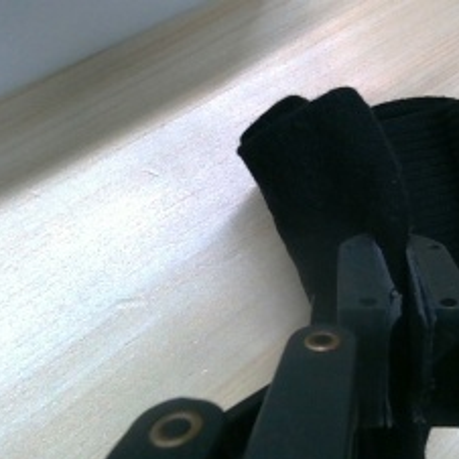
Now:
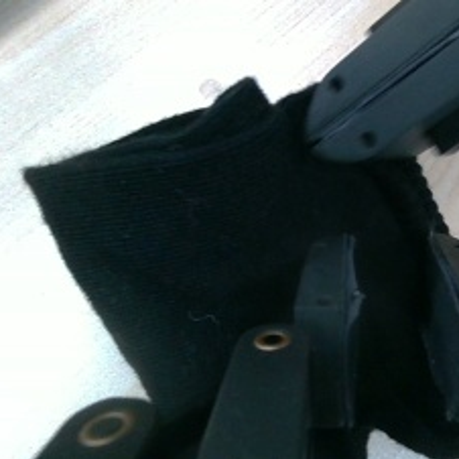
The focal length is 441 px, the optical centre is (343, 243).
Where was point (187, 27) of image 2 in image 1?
[388, 62]
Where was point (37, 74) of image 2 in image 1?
[297, 75]
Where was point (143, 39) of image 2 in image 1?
[361, 65]
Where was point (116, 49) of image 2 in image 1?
[345, 68]
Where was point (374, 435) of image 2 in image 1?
out of view
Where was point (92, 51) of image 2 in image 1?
[330, 67]
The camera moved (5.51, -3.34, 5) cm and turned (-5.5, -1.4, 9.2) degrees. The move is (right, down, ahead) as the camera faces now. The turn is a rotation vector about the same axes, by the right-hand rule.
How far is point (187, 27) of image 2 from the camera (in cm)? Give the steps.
Match in image 1: (388, 62)
Lens distortion: small
Without the rotation = (388, 62) rotated by (5.5, 1.4, -9.2) degrees = (367, 4)
Parallax in x = 367 - 187 = 180 px
Pixels from centre = 367 - 343 = 24 px
Depth = (focal length * move right - pixels from centre * move ahead) / parallax = (441 * 5.51 - 24 * 5) / 180 = (2429.91 - 120) / 180 = 2309.91 / 180 = 12.8 cm
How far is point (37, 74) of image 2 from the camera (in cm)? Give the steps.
Match in image 1: (297, 75)
Lens distortion: small
Without the rotation = (297, 75) rotated by (5.5, 1.4, -9.2) degrees = (275, 35)
Parallax in x = 275 - 37 = 238 px
Pixels from centre = 275 - 343 = -68 px
Depth = (focal length * move right - pixels from centre * move ahead) / parallax = (441 * 5.51 - (-68) * 5) / 238 = (2429.91 - (-340)) / 238 = 2769.91 / 238 = 11.6 cm
